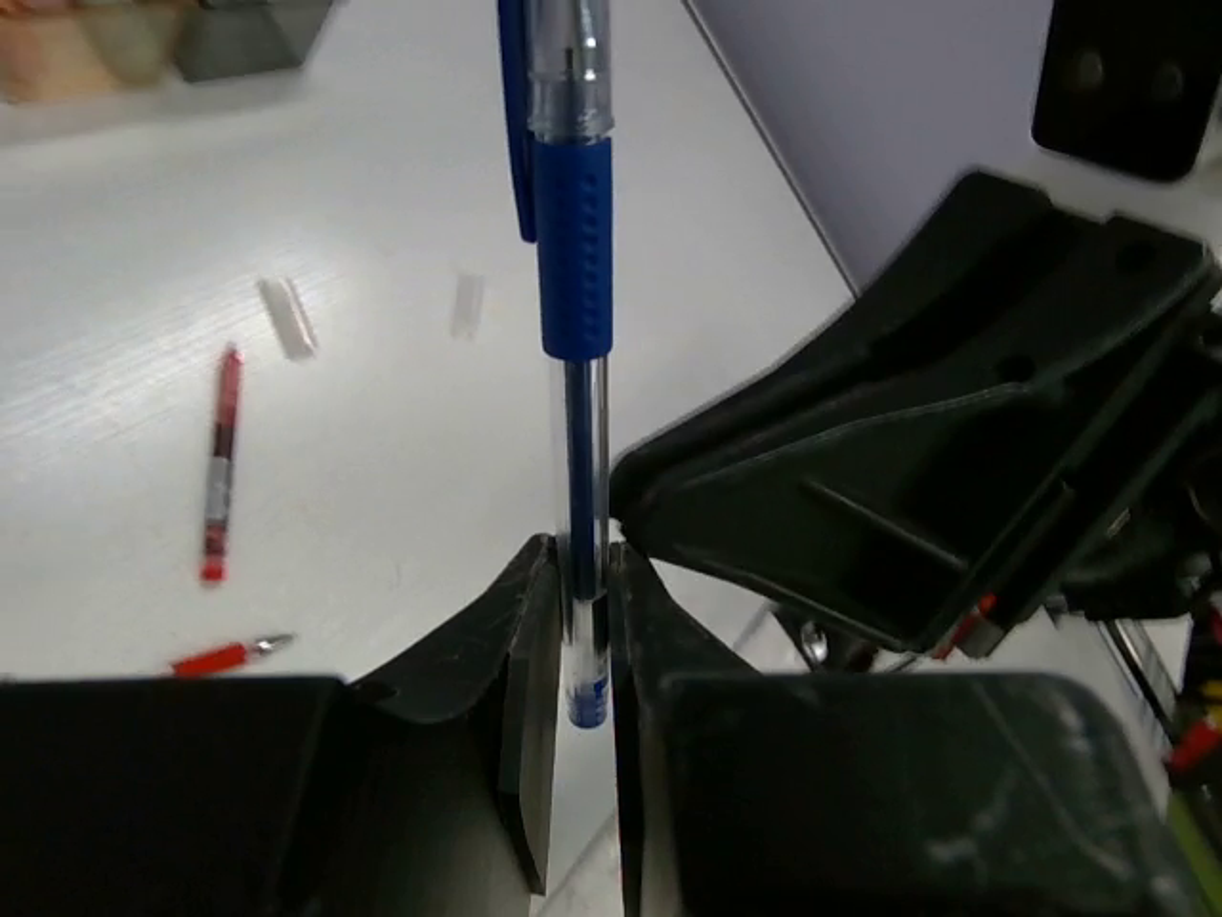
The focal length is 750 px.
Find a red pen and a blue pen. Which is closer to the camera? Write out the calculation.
Red pen: pixel (231, 363), depth ≈ 37.1 cm
Blue pen: pixel (554, 39), depth ≈ 8.4 cm
Compare the depths: 8.4 < 37.1
Answer: blue pen
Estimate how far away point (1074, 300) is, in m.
0.15
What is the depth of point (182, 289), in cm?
36.9
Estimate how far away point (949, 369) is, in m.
0.15
